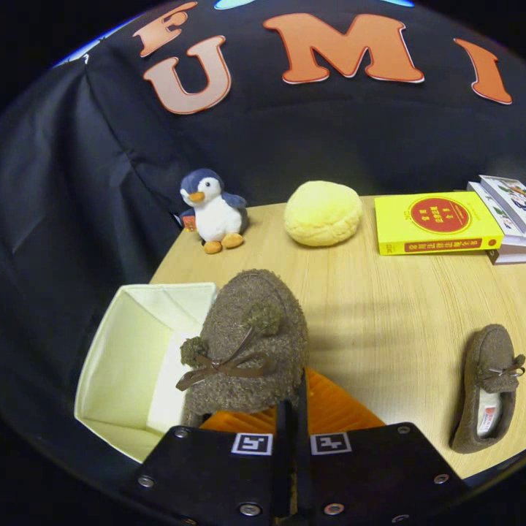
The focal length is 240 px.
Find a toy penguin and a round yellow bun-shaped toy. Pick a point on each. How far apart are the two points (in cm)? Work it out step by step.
Toy penguin: at (219, 207), depth: about 54.1 cm
Round yellow bun-shaped toy: at (324, 205), depth: about 44.8 cm
Offset in the image plane: about 24.0 cm
Depth offset = 54.1 - 44.8 = 9.3 cm
Total distance = sqrt(offset in the image plane^2 + depth offset^2) = sqrt(24.0^2 + 9.3^2) = 25.7 cm
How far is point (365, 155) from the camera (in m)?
0.571
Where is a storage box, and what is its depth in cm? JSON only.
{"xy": [128, 397], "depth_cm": 27.5}
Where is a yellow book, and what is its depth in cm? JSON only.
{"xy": [443, 221], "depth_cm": 41.5}
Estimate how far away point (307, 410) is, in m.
0.088
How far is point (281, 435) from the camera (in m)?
0.071
